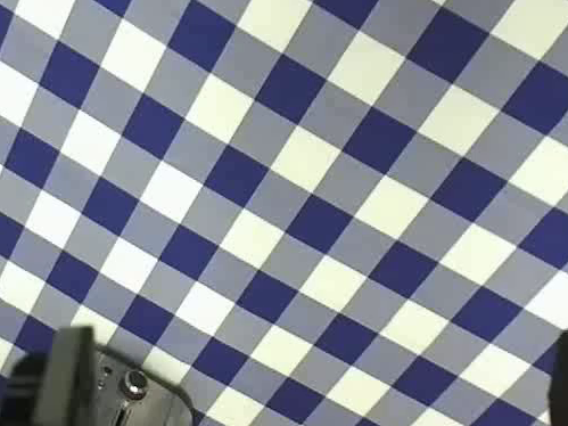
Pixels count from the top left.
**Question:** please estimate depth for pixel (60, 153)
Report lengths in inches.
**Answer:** around 28.5 in

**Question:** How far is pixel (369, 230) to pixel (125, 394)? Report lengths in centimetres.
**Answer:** around 26.8 cm

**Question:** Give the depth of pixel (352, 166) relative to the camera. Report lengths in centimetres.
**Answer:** around 70.4 cm

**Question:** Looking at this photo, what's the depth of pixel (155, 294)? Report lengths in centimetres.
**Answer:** around 77.6 cm

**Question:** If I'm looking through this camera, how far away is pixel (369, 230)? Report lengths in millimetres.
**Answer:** around 726 mm

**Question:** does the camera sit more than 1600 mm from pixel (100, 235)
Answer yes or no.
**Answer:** no

